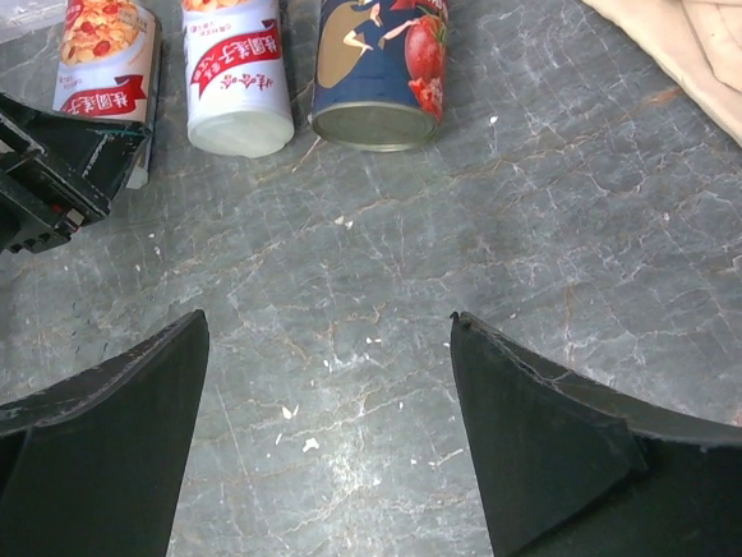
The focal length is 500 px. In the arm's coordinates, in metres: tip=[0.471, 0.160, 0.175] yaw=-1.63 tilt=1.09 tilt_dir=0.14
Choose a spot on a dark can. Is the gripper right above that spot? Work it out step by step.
Dark can: pixel (382, 22)
Spot straight below the gripper: (420, 343)
Gap right in the picture ≈ -0.001 m
Gap up in the picture ≈ 0.157 m
Picture right, in the arm's axes = (cos(yaw), sin(yaw)) = (cos(-1.63), sin(-1.63)) = (-0.059, -0.998)
Picture up, in the arm's axes = (-sin(yaw), cos(yaw)) = (0.998, -0.059)
Move = gap right · picture right + gap up · picture up = -0.001 · (-0.059, -0.998) + 0.157 · (0.998, -0.059) = (0.157, -0.008) m
New position = tip + move = (0.471, 0.160) + (0.157, -0.008) = (0.628, 0.152) m
Distance to move = √(0.157² + (-0.008)²) = 0.157 m
Lined up (within 0.02 m)? 0.157 ≥ 0.02, so no
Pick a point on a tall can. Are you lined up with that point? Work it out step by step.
Tall can: pixel (235, 69)
Spot straight below the gripper: (420, 343)
Gap right in the picture ≈ -0.090 m
Gap up in the picture ≈ 0.156 m
Picture right, in the arm's axes = (cos(yaw), sin(yaw)) = (cos(-1.63), sin(-1.63)) = (-0.059, -0.998)
Picture up, in the arm's axes = (-sin(yaw), cos(yaw)) = (0.998, -0.059)
Move = gap right · picture right + gap up · picture up = -0.090 · (-0.059, -0.998) + 0.156 · (0.998, -0.059) = (0.161, 0.081) m
New position = tip + move = (0.471, 0.160) + (0.161, 0.081) = (0.632, 0.241) m
Distance to move = √(0.161² + 0.081²) = 0.180 m
Lined up (within 0.02 m)? 0.180 ≥ 0.02, so no
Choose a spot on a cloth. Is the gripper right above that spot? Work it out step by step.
Cloth: pixel (681, 9)
Spot straight below the gripper: (420, 343)
Gap right in the picture ≈ 0.146 m
Gap up in the picture ≈ 0.173 m
Picture right, in the arm's axes = (cos(yaw), sin(yaw)) = (cos(-1.63), sin(-1.63)) = (-0.059, -0.998)
Picture up, in the arm's axes = (-sin(yaw), cos(yaw)) = (0.998, -0.059)
Move = gap right · picture right + gap up · picture up = 0.146 · (-0.059, -0.998) + 0.173 · (0.998, -0.059) = (0.164, -0.156) m
New position = tip + move = (0.471, 0.160) + (0.164, -0.156) = (0.635, 0.004) m
Distance to move = √(0.164² + (-0.156)²) = 0.226 m
Lined up (within 0.02 m)? 0.226 ≥ 0.02, so no
